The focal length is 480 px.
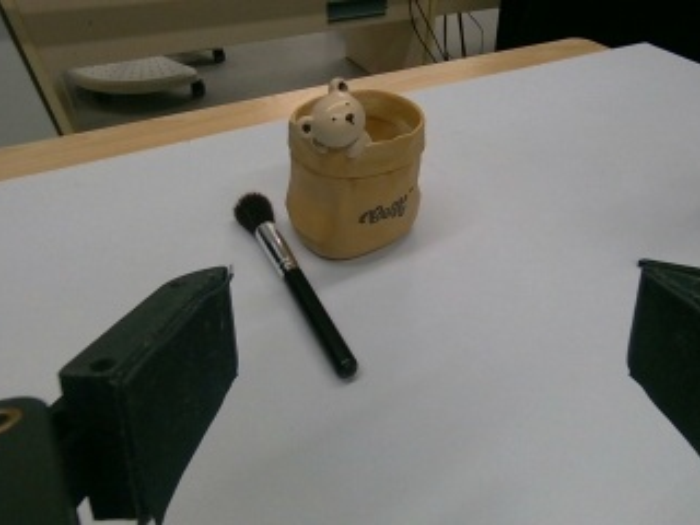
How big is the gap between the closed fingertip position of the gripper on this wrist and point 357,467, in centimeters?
12.0

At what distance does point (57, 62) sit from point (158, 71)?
0.53 metres

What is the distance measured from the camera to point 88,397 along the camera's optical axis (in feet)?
0.21

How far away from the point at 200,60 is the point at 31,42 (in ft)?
3.31

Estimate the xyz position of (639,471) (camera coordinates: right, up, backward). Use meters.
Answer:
(0.126, -0.091, -0.196)

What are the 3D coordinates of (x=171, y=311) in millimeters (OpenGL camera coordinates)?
(-29, -8, -79)

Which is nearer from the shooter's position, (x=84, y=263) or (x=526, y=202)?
(x=84, y=263)

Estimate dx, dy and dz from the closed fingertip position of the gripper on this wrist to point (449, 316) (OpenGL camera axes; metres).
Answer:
(0.038, -0.022, -0.150)

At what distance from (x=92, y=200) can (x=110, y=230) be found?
0.04 m

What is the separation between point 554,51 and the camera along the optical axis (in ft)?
2.06

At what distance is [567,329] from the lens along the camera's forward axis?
10.00 inches

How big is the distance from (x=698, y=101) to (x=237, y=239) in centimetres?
49.1

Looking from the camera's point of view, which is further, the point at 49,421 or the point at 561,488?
the point at 561,488

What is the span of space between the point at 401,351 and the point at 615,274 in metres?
0.15

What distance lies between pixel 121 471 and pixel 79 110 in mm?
1990

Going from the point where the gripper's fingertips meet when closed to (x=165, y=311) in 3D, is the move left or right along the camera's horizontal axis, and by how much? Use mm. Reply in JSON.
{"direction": "left", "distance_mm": 47}

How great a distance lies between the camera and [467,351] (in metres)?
0.24

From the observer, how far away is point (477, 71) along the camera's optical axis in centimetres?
57.2

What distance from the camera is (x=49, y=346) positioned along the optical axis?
0.25 m

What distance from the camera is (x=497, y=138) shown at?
0.41m

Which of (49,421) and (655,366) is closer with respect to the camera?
(49,421)

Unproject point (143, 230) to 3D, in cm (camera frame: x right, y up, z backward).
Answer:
(-13.3, 2.1, -31.7)

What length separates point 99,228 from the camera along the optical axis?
1.046 feet

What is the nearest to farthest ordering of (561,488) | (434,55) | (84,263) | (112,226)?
(561,488) < (84,263) < (112,226) < (434,55)

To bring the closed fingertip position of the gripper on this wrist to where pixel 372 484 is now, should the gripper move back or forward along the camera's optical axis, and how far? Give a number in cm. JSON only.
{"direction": "forward", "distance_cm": 8.3}

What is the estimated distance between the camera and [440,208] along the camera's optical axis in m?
0.34

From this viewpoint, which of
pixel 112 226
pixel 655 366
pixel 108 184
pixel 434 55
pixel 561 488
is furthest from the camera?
pixel 434 55
